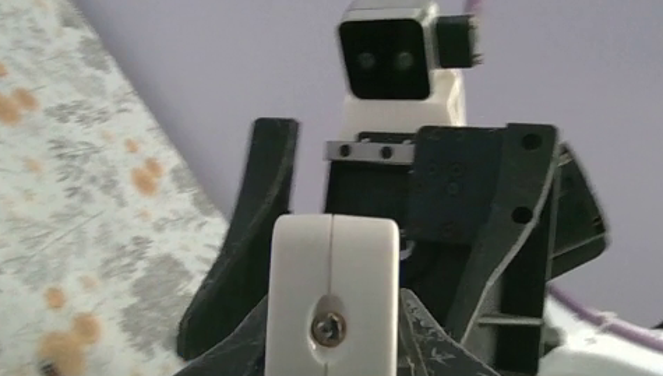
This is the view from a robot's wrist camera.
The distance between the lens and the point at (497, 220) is 8.5 in.
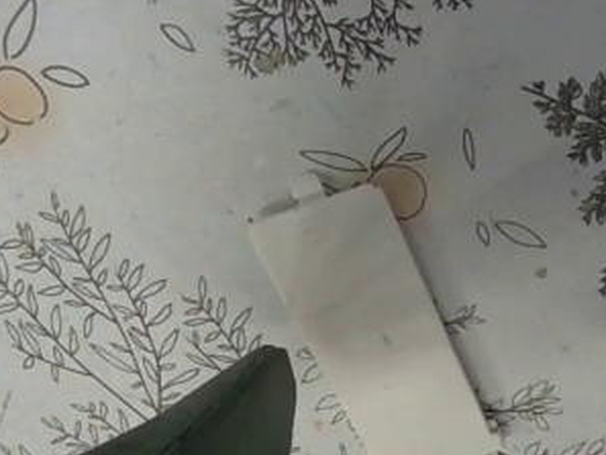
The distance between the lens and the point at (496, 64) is 5.1 in.
